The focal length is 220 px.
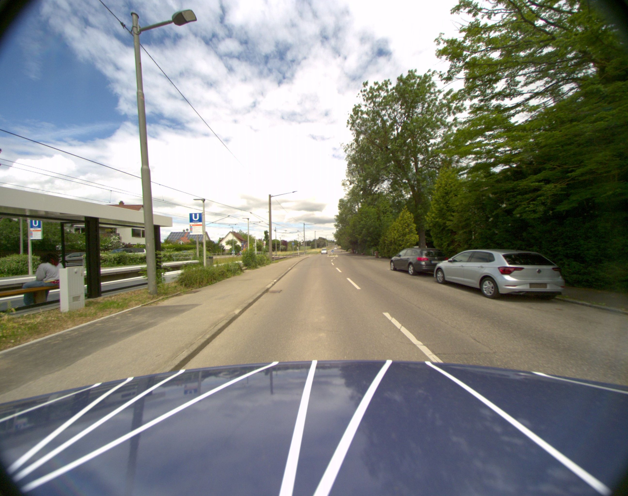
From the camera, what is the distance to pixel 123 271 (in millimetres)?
16514

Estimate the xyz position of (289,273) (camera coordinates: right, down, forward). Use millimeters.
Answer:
(-1772, 1578, 15123)

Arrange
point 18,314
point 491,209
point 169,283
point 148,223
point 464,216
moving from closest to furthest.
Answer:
point 18,314
point 148,223
point 169,283
point 491,209
point 464,216

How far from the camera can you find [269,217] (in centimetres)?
2891

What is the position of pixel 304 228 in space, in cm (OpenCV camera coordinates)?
(-304, -648, 6387)

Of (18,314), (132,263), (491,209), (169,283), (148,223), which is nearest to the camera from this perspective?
(18,314)

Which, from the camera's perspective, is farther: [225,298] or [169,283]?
[169,283]

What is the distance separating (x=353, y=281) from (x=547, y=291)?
657cm

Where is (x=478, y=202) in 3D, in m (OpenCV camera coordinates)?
(9.16, -2.67, 12.40)

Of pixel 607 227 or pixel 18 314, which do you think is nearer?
pixel 18 314

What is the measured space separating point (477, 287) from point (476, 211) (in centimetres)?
777

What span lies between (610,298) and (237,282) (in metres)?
13.4

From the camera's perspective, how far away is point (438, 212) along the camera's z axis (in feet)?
50.4

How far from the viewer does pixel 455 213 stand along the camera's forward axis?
12988mm

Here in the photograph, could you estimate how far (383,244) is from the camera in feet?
98.3

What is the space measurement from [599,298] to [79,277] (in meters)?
14.2

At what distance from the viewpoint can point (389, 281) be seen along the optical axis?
1023 cm

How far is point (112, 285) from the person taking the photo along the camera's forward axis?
362 inches

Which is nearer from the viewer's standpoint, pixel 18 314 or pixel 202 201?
pixel 18 314

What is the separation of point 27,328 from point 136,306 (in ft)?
6.66

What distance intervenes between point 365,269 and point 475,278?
29.1ft

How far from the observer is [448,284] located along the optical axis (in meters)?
9.33

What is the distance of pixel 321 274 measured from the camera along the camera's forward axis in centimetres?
1362
